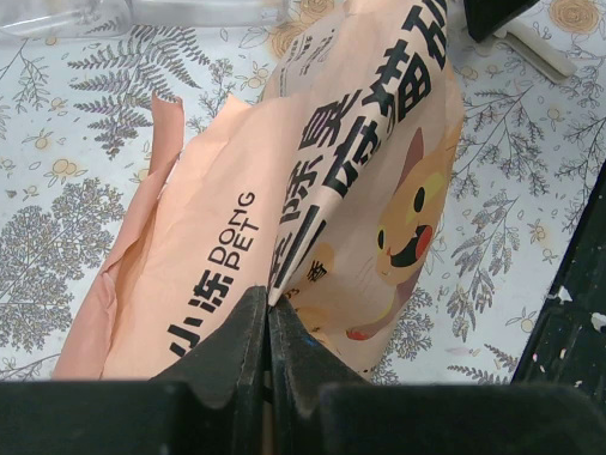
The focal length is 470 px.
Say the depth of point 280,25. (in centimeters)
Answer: 36.7 centimetres
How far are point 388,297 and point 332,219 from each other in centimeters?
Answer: 7.1 centimetres
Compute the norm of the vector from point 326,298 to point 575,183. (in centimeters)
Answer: 25.3 centimetres
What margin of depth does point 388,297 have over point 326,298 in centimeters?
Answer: 3.7 centimetres
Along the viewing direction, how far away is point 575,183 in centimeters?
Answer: 33.7 centimetres
